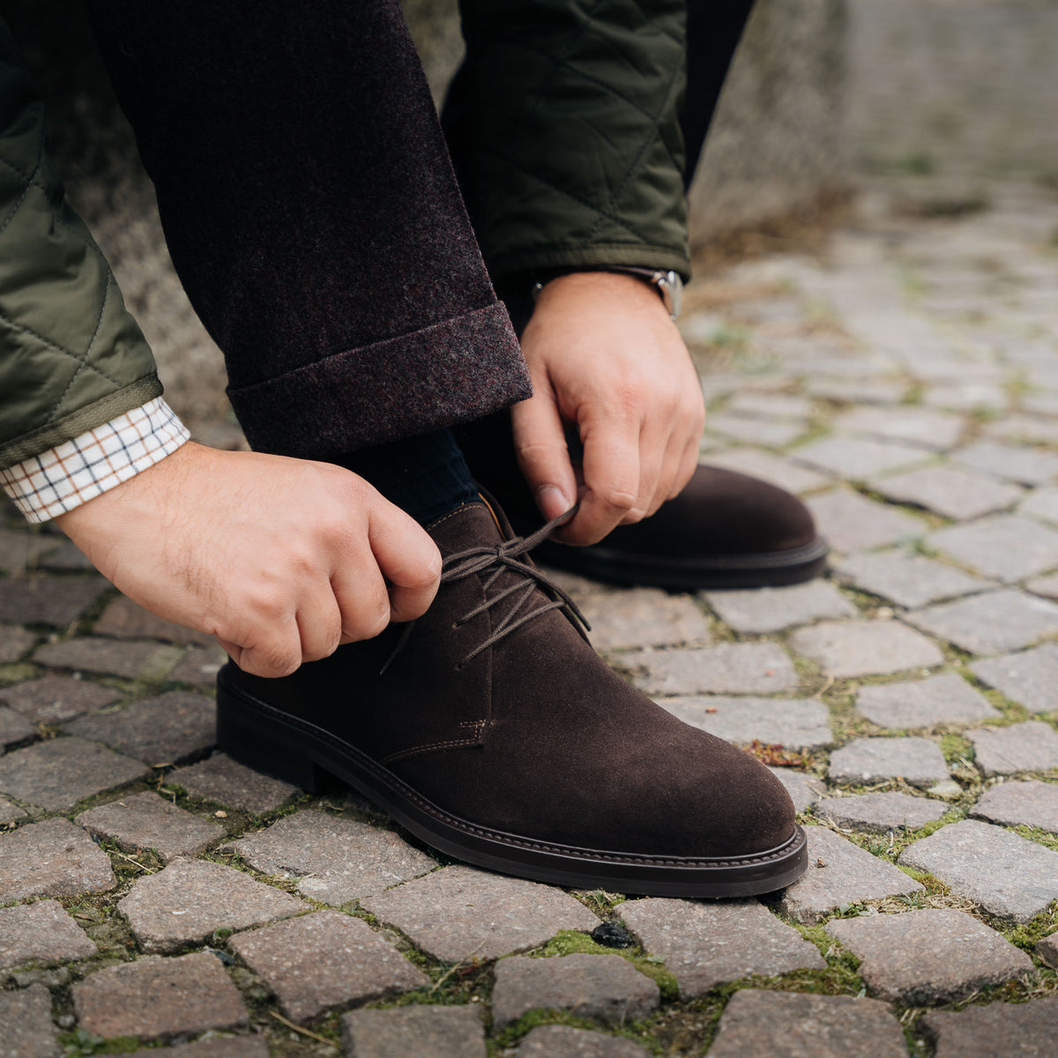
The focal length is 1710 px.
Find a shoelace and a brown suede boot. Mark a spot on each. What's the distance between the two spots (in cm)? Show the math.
Shoelace: at (518, 589), depth ≈ 78.0 cm
Brown suede boot: at (517, 740), depth ≈ 75.2 cm
Offset across the image ≈ 6.5 cm
Depth offset = 78.0 − 75.2 = 2.8 cm
Total distance = √(offset across the image² + depth offset²) = √(6.5² + 2.8²) = 7.1 cm
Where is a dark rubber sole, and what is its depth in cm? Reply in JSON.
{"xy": [466, 838], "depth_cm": 74.7}
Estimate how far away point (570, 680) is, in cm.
76.3
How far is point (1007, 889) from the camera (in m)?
0.74
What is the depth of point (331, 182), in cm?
70.7
